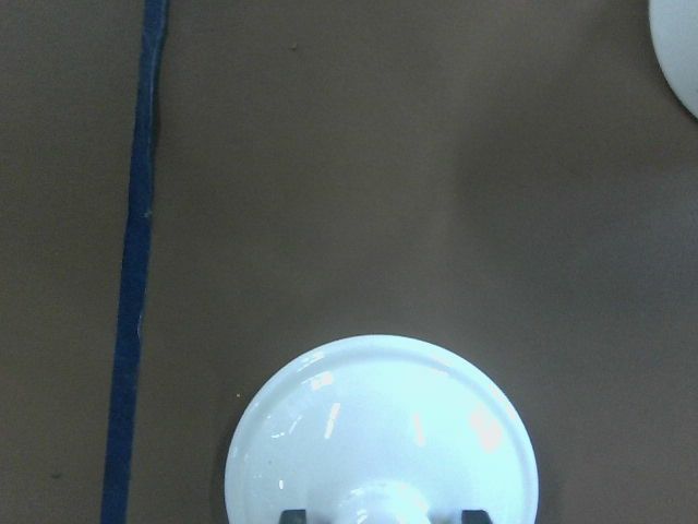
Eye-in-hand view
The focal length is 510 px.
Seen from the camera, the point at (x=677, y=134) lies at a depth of 17.4 centimeters.
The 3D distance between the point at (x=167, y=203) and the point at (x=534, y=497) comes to 16.5 centimeters.
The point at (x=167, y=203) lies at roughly 18.3 centimeters from the camera.
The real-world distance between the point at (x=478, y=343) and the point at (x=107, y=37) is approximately 17.1 centimeters.
